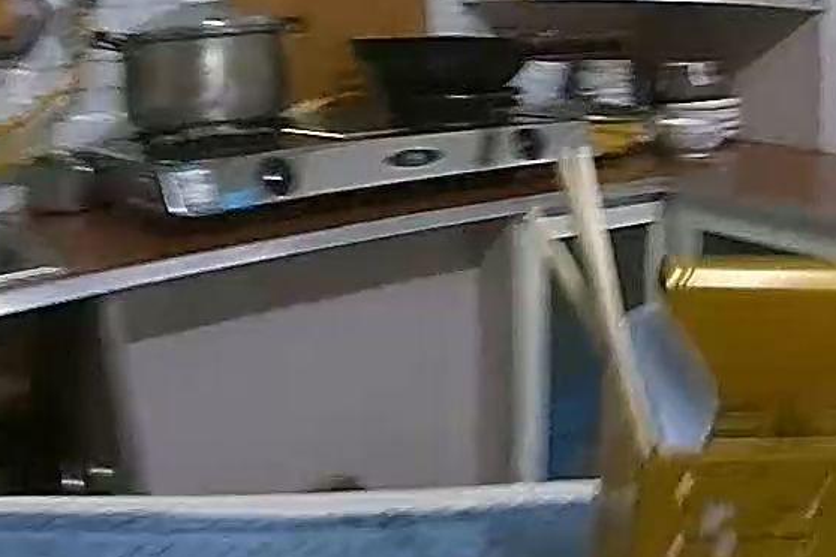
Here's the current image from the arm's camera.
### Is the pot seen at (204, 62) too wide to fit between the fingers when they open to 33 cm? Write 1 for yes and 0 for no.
0

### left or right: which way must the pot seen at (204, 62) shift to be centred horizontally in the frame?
right

